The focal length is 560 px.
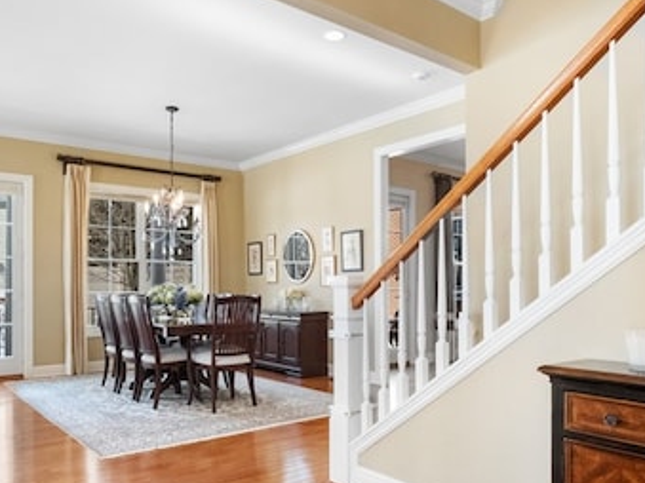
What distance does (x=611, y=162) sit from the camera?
207 centimetres

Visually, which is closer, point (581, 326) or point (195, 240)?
point (581, 326)

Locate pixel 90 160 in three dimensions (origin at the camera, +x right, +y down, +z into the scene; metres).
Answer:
(-2.94, -1.01, 7.26)

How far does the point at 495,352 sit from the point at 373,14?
6.49 feet

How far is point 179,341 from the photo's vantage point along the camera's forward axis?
557 centimetres

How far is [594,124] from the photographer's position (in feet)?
9.75

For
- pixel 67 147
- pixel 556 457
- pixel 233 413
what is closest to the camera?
pixel 556 457

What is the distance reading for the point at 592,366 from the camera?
6.24 feet

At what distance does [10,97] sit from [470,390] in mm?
5317

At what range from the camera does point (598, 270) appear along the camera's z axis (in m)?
2.06

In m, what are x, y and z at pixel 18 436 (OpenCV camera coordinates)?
(-2.26, 1.45, 4.13)

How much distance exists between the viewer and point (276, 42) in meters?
4.40

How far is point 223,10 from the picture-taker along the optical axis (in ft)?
12.8

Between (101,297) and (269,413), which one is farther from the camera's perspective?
(101,297)

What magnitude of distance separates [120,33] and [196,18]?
2.11ft

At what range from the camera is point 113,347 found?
5824 millimetres

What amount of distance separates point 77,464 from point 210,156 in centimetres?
534

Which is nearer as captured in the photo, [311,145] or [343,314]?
[343,314]

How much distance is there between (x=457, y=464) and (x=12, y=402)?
15.0 feet

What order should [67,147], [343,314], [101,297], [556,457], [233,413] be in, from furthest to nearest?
[67,147] → [101,297] → [233,413] → [343,314] → [556,457]

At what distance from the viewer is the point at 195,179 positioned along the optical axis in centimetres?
807

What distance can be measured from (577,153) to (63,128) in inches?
243

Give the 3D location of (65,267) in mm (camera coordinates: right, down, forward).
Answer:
(-3191, 337, 7047)
